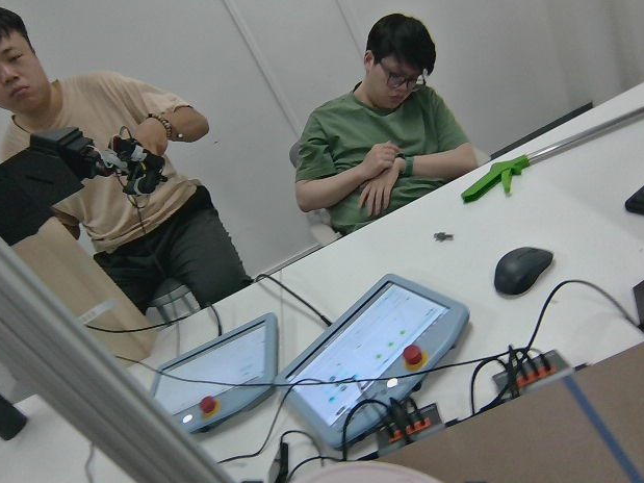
far object pixel <417, 332> vs pixel <395, 234>: pixel <395, 234>
pixel <302, 70> → pixel <161, 210> length: 102.6 centimeters
pixel <91, 356> distance to camera: 41.2 centimeters
